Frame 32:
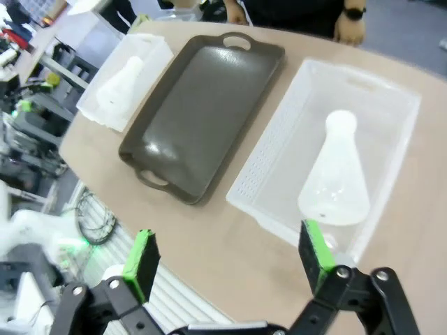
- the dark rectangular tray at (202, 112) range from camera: 554 mm.
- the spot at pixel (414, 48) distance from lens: 1120 mm.
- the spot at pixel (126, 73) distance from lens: 635 mm.
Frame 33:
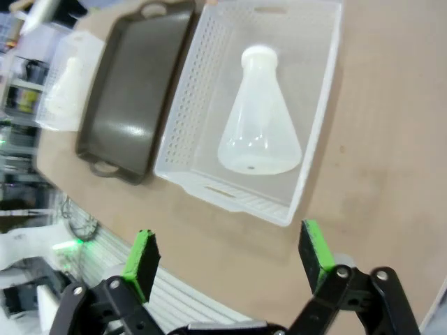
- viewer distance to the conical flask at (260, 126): 301 mm.
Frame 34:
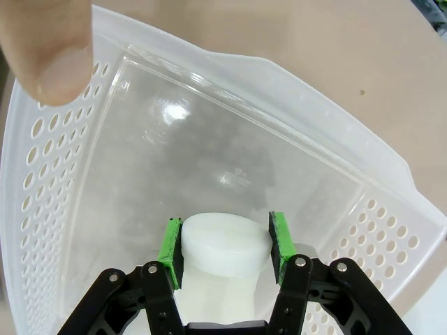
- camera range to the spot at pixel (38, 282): 127 mm.
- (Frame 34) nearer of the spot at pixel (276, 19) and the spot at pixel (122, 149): The spot at pixel (276, 19).
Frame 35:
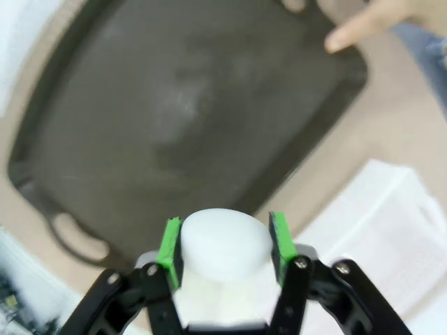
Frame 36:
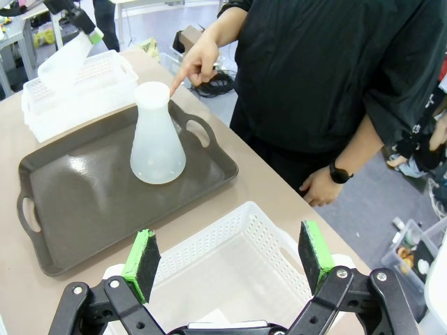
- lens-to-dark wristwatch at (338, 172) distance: 533 mm.
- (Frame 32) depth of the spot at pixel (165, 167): 553 mm.
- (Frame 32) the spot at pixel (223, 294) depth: 422 mm.
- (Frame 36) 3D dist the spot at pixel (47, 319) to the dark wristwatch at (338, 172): 635 mm.
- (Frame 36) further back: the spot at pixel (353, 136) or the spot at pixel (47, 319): The spot at pixel (353, 136).
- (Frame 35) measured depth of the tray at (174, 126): 265 mm.
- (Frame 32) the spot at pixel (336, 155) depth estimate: 351 mm.
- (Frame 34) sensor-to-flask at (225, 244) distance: 134 mm.
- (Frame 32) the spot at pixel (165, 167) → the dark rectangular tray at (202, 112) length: 148 mm.
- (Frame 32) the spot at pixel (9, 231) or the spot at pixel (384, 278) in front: The spot at pixel (384, 278).
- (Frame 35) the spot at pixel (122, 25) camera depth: 228 mm.
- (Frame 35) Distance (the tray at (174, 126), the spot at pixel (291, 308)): 223 mm.
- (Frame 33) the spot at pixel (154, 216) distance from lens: 473 mm.
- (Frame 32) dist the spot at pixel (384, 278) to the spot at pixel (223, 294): 382 mm.
